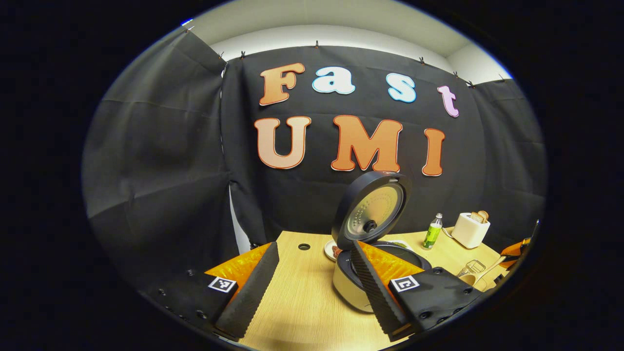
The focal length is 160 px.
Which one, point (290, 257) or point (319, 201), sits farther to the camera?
point (319, 201)

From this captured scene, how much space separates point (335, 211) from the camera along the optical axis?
81.5cm

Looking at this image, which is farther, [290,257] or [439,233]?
[439,233]

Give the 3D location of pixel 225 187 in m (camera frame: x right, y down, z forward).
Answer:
(-0.525, 0.063, 0.833)

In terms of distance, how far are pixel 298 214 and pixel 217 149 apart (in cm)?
64.6

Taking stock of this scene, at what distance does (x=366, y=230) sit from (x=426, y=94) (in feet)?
3.249

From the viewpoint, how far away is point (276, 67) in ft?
2.307

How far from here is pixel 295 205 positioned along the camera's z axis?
2.844ft

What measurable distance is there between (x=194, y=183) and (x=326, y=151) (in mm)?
681

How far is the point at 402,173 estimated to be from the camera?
2.411ft

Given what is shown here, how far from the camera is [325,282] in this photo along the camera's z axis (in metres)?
0.410

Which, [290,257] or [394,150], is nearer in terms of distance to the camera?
[290,257]

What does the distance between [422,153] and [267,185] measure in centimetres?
91.9

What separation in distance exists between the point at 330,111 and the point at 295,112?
18.2 centimetres

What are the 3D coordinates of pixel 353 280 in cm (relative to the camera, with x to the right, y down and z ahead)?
(9.2, 26.2, 27.6)

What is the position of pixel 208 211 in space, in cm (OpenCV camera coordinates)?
(-55.2, 19.8, 67.0)

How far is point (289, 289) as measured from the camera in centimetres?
37.0

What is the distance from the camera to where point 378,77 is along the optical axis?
65.9 centimetres

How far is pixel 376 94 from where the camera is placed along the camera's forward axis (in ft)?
2.231

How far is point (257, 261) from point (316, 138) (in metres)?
0.719

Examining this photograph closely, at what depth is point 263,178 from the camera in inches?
34.52
